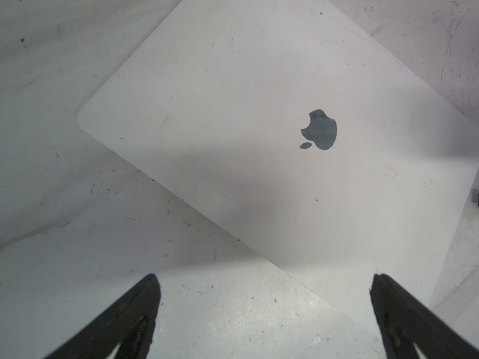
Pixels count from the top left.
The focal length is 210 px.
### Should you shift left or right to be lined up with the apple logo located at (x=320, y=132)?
Relative to my fingers, the apple logo located at (x=320, y=132) is on my right.

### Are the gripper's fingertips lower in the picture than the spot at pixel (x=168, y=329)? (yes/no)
No.

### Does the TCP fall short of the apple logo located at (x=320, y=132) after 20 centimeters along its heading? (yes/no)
No

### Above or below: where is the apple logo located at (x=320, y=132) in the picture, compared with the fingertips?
The apple logo located at (x=320, y=132) appears above the fingertips in the picture.

